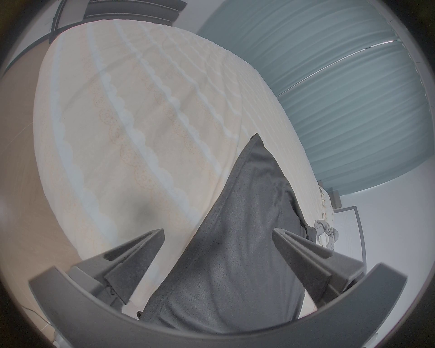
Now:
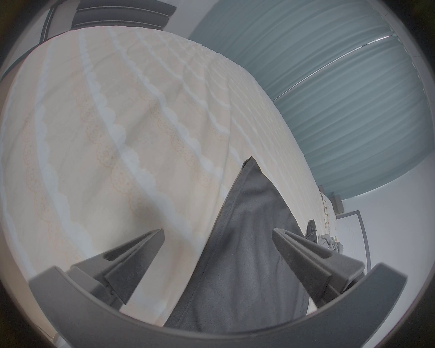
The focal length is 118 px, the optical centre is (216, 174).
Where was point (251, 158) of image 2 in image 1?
[257, 134]
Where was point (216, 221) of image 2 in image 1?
[235, 168]
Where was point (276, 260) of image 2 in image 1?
[278, 216]
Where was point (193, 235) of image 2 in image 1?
[221, 172]
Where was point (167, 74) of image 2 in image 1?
[195, 68]
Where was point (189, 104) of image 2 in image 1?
[213, 92]
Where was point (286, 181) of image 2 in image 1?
[284, 162]
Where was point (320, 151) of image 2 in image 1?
[320, 146]
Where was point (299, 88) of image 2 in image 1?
[301, 85]
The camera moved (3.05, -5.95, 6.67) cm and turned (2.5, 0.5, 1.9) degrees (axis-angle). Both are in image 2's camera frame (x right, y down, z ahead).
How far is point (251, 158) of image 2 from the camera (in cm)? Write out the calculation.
In image 1: (257, 134)
Lens distortion: small
Corrected for the turn = (257, 134) rotated by (-2.5, -0.5, -1.9) degrees = (254, 138)
Parallax in y = 138 - 158 = -20 px
Pixels from centre = 138 - 174 = -36 px
Depth = (focal length × move down - pixels from centre × move ahead) / parallax = (118 × (-5.95) - (-36) × 6.67) / (-20) = (-702.1 - (-240.12)) / (-20) = -461.98 / (-20) = 23.1 cm
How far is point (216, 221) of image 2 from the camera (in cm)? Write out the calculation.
In image 1: (235, 168)
Lens distortion: small
Corrected for the turn = (235, 168) rotated by (-2.5, -0.5, -1.9) degrees = (234, 173)
Parallax in y = 173 - 221 = -48 px
Pixels from centre = 173 - 174 = -1 px
Depth = (focal length × move down - pixels from centre × move ahead) / parallax = (118 × (-5.95) - (-1) × 6.67) / (-48) = (-702.1 - (-6.67)) / (-48) = -695.43 / (-48) = 14.5 cm
